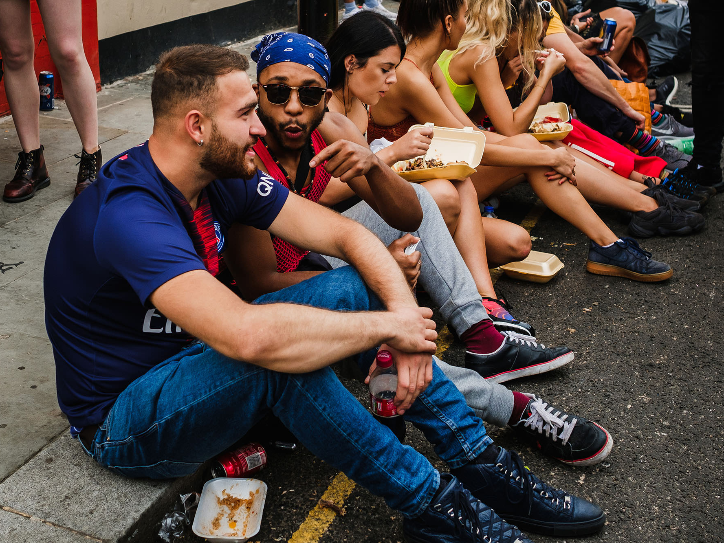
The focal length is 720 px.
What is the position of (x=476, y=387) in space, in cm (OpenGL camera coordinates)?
(43, -43, -268)

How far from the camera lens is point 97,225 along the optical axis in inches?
77.4

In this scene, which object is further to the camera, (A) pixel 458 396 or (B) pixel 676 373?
(B) pixel 676 373

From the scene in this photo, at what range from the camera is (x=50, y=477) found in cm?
227

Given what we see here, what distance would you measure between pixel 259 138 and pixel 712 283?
282cm

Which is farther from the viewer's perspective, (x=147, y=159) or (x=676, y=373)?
(x=676, y=373)

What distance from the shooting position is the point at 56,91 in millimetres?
5893

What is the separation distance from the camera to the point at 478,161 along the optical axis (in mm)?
3967

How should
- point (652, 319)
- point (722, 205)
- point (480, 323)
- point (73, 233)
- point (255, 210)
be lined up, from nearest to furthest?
point (73, 233), point (255, 210), point (480, 323), point (652, 319), point (722, 205)

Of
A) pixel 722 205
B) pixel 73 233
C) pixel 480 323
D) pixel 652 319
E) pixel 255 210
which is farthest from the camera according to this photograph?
pixel 722 205

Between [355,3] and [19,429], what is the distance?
8.46 metres

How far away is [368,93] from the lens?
11.8 ft

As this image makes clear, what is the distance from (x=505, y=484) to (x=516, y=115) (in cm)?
282

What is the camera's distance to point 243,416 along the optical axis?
2.05m

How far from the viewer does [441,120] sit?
13.4ft

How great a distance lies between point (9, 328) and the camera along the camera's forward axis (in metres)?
3.03

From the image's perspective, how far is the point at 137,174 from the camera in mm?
2078

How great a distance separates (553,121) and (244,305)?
11.9 feet

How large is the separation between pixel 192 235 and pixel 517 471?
130 centimetres

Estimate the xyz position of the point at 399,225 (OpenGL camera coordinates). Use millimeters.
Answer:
(159, 195, -3045)

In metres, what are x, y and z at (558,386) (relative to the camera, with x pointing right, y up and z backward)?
(0.88, -0.51, -3.20)

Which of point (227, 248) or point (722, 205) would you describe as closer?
point (227, 248)

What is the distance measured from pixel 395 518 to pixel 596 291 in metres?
2.14
